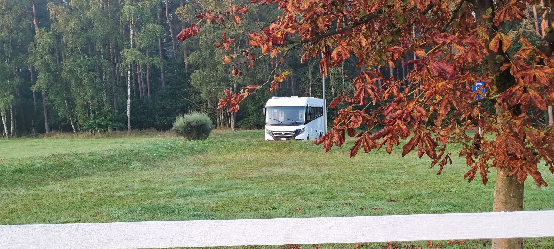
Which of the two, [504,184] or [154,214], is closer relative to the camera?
[504,184]

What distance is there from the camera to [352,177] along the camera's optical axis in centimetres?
1053

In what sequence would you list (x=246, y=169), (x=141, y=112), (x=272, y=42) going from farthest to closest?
(x=141, y=112)
(x=246, y=169)
(x=272, y=42)

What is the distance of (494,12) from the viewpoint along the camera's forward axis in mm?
3076

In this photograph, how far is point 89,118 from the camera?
1266 inches

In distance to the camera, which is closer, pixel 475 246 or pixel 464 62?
pixel 464 62

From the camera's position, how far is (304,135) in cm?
2152

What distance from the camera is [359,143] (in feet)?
7.68

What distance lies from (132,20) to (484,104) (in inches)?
1255

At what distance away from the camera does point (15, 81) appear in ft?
103

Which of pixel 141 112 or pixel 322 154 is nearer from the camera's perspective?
pixel 322 154

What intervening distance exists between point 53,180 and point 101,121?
882 inches

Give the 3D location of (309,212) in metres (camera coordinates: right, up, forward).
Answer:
(0.50, -1.34, 6.59)

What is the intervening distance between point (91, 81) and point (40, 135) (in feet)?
19.4

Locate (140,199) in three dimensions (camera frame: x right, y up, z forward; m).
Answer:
(-2.54, -1.40, 8.03)

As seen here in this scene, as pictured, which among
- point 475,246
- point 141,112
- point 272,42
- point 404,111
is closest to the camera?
point 404,111

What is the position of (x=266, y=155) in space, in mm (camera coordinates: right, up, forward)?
(-386, -1167, 15992)

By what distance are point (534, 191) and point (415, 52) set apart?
7.48 m

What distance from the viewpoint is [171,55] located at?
130ft

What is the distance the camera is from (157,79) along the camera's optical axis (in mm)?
40000

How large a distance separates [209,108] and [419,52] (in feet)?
100

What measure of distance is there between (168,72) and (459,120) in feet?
120

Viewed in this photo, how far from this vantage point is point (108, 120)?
32031 millimetres
